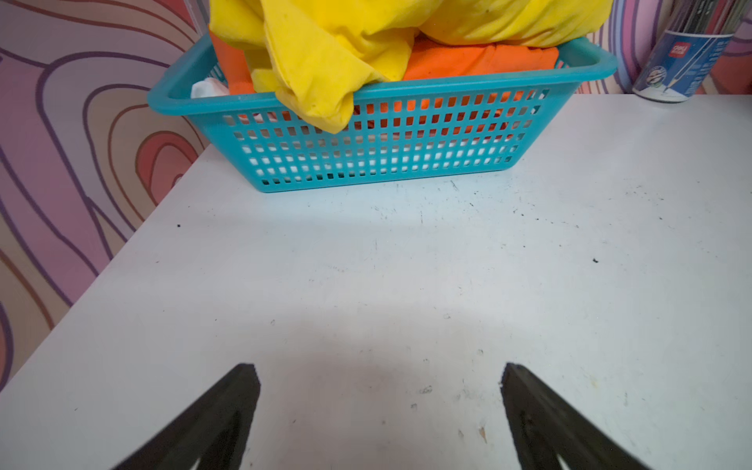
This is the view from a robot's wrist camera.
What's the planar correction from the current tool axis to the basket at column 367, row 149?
Left by 0.8 centimetres, then up by 4.2 centimetres

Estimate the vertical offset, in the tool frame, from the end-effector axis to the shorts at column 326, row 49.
Up by 10.6 centimetres

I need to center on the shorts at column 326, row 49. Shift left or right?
Left

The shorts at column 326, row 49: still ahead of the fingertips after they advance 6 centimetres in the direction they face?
Yes

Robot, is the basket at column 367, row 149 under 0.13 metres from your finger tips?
No

